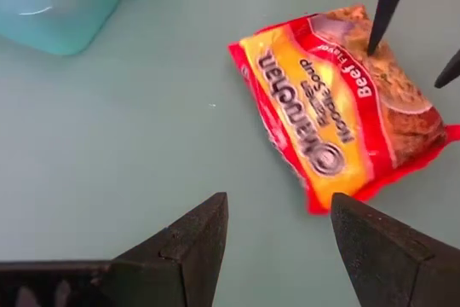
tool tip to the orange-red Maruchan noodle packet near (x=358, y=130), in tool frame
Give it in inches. 2.0 inches right / 0.5 inches up / 2.6 inches forward
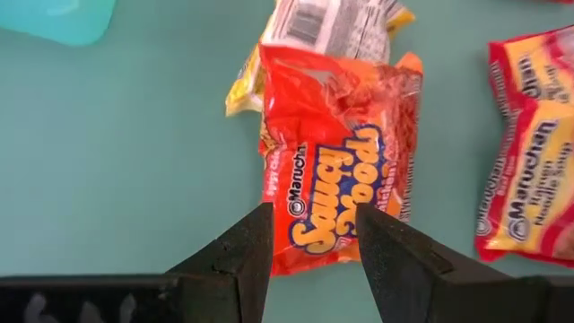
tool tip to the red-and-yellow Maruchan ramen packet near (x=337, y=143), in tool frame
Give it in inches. 0.7 inches right / 0.3 inches up / 2.9 inches forward
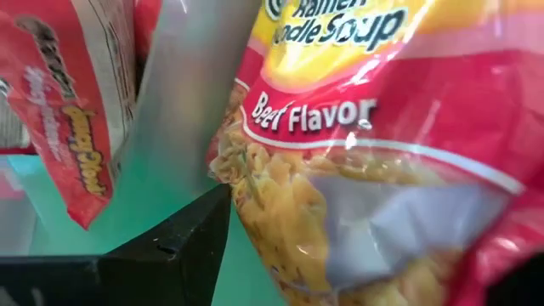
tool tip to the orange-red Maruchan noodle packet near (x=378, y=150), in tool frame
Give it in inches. 0.6 inches right / 1.3 inches up / 1.4 inches back
